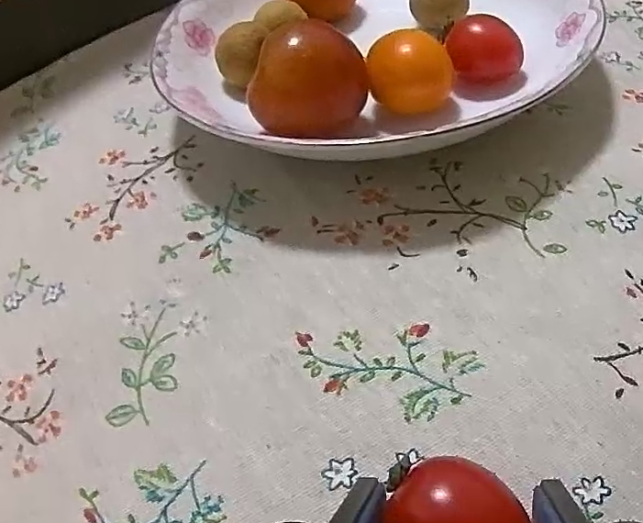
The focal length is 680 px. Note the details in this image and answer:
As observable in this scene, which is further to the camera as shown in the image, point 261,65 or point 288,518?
point 261,65

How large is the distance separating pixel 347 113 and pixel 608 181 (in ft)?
0.31

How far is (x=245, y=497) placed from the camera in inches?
6.91

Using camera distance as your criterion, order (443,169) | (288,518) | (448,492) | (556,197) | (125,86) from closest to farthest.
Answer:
(448,492) < (288,518) < (556,197) < (443,169) < (125,86)

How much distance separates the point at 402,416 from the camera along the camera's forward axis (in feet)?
0.60

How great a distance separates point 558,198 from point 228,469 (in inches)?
5.46

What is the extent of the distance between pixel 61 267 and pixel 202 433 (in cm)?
9.7

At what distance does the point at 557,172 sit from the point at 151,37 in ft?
0.74

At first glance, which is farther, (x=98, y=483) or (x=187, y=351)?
(x=187, y=351)

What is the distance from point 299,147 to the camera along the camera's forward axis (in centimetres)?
21.2

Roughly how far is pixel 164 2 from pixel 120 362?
0.23 meters

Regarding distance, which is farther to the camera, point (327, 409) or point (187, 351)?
point (187, 351)

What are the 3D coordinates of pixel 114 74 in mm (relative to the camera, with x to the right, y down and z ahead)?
(-108, -95, 331)

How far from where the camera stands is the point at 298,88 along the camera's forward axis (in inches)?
8.94

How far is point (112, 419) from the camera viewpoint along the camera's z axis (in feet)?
0.65

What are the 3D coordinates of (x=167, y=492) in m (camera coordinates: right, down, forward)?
(-0.045, 0.062, 0.180)

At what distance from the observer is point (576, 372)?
182mm

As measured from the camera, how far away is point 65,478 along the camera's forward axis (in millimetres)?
188

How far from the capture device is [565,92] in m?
0.26

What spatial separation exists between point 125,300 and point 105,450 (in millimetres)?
55

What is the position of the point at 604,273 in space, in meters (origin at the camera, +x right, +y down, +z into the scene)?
(0.088, 0.003, 0.202)

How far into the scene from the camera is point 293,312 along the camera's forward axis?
0.21 m

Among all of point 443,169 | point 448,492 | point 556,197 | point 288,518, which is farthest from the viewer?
point 443,169
